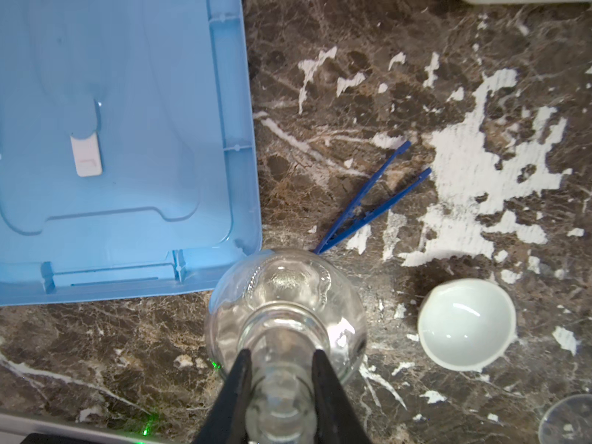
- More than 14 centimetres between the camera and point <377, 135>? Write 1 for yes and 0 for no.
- 1
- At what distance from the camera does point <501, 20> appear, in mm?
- 172 millimetres
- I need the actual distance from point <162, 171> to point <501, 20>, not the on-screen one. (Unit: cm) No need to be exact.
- 25 centimetres
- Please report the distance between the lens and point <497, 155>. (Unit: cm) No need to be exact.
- 19 centimetres
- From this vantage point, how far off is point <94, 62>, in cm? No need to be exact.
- 16 centimetres
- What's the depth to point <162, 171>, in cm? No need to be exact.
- 17 centimetres
